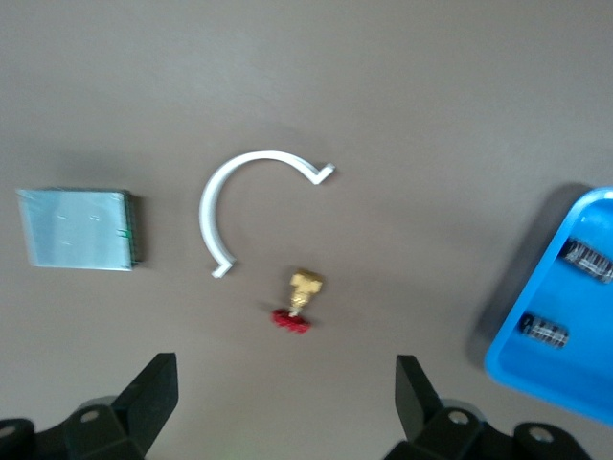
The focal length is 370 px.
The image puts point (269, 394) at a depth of 532 mm.
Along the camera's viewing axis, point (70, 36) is 431 mm out.
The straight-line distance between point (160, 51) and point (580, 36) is 463 mm.
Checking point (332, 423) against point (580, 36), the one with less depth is point (580, 36).
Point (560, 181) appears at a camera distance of 430 mm.
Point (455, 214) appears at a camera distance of 449 mm.
